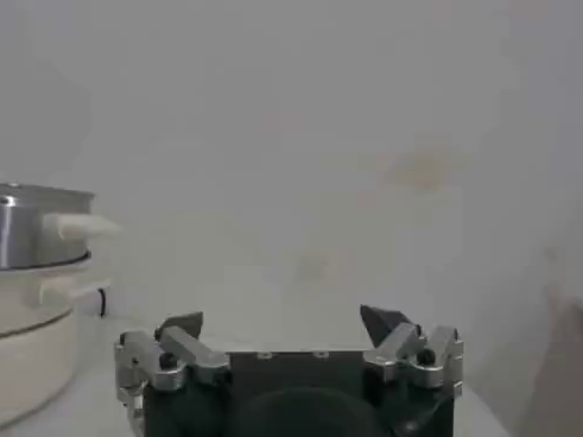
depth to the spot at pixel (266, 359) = 13.3cm
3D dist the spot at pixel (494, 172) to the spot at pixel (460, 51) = 19.4cm
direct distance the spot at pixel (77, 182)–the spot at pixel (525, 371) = 81.3cm
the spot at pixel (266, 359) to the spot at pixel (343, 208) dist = 51.8cm
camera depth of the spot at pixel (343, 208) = 63.9cm
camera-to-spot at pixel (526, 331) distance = 61.8cm
